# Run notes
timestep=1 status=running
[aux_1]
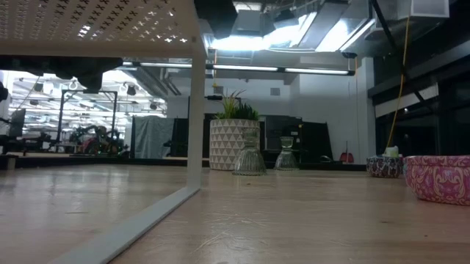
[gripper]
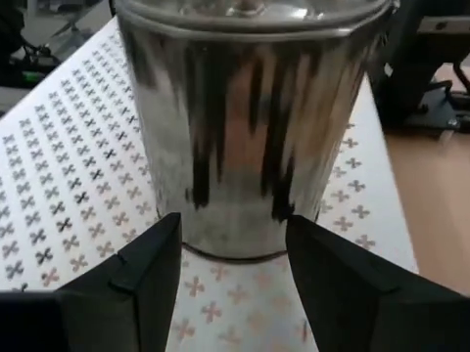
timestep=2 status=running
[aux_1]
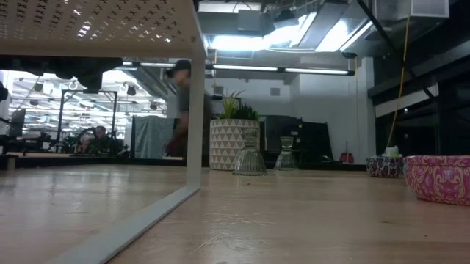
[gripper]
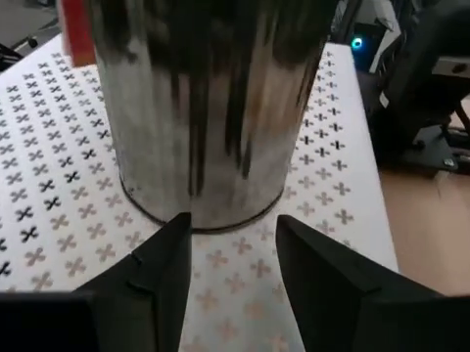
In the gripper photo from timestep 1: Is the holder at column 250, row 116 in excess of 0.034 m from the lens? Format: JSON {"value": true}
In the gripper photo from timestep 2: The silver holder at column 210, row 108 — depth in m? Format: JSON {"value_m": 0.084}
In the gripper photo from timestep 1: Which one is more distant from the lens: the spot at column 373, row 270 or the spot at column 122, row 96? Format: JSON {"value": "spot at column 122, row 96"}
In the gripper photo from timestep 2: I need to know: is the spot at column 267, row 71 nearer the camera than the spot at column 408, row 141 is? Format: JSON {"value": true}
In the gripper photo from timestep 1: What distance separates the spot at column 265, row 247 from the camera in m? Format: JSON {"value_m": 0.122}
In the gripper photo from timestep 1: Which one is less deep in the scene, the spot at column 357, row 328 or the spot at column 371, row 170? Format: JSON {"value": "spot at column 357, row 328"}
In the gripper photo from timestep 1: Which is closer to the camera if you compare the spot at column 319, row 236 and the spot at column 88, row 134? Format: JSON {"value": "spot at column 319, row 236"}
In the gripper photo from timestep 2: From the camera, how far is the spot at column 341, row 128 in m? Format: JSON {"value_m": 0.181}
